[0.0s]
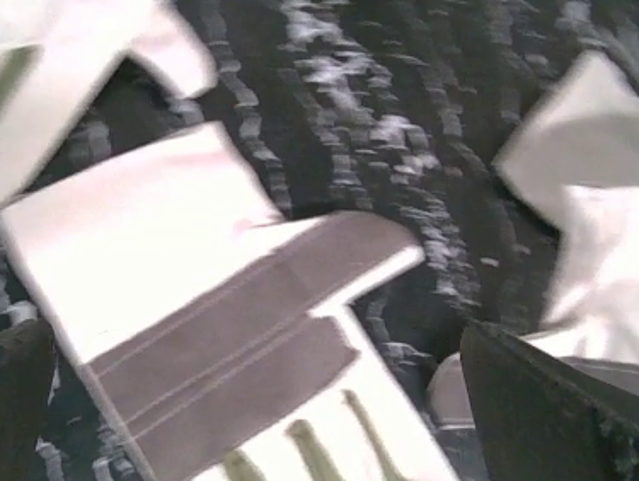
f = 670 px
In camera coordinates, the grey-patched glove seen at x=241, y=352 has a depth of 342 millimetres.
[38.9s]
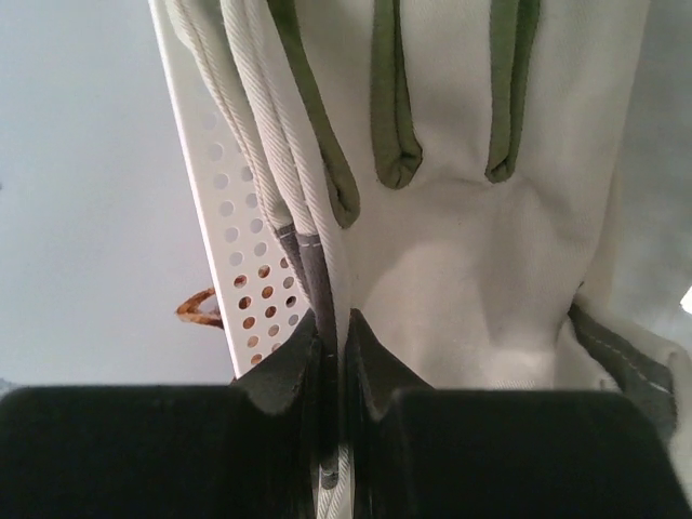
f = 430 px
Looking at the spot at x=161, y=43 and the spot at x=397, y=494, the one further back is the spot at x=161, y=43.
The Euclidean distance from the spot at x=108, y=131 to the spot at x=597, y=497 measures 214 millimetres.
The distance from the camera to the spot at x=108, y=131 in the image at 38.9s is 188 millimetres.
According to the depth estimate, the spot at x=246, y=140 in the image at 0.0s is 386 millimetres from the camera.
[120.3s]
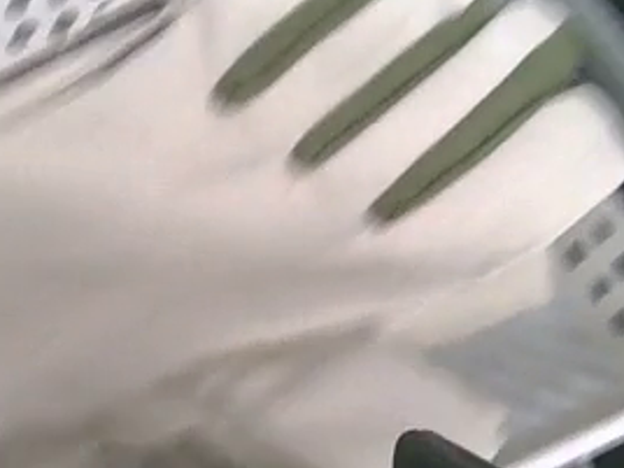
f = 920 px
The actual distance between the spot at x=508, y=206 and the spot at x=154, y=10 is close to 139 millimetres.
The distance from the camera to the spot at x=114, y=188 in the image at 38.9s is 202 millimetres.
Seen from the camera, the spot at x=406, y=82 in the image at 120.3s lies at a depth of 323 millimetres.
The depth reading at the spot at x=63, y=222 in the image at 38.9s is 193 millimetres.
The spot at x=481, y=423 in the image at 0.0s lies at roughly 141 millimetres from the camera.
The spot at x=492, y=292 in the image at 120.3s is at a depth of 353 millimetres.
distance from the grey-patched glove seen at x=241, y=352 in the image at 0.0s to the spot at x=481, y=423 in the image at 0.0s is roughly 215 millimetres
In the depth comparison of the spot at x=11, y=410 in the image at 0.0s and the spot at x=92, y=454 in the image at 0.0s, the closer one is the spot at x=11, y=410 in the image at 0.0s.
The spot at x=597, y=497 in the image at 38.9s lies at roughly 29 millimetres from the camera.
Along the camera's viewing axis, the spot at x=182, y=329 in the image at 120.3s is 292 millimetres out.
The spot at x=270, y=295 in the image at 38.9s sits 250 millimetres from the camera.
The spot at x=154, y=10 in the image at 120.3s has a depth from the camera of 329 millimetres.
